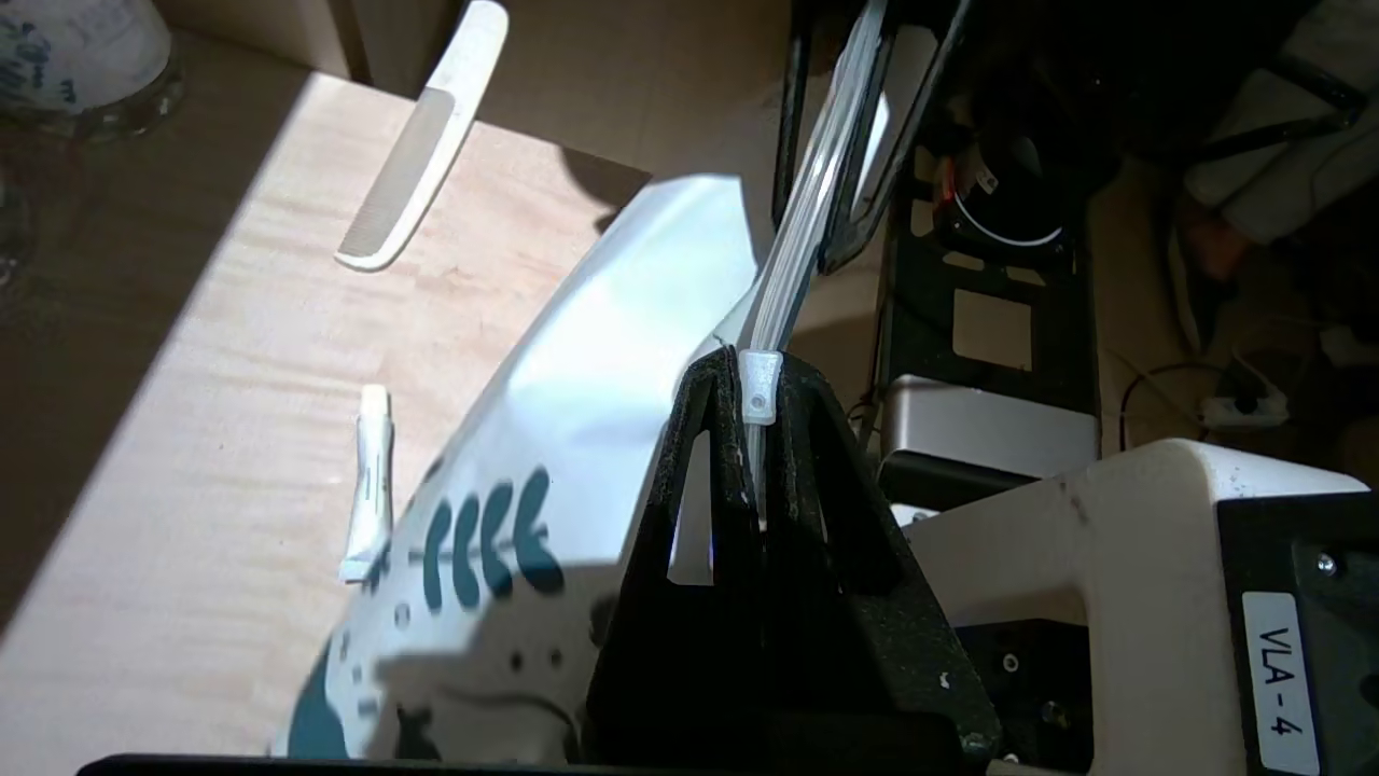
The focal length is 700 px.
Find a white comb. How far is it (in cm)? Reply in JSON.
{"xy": [428, 143], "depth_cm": 32.1}
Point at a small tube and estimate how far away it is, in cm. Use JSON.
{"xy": [371, 518], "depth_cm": 25.4}
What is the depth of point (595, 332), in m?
0.148
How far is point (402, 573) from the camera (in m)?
0.148
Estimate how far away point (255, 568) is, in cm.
25.0
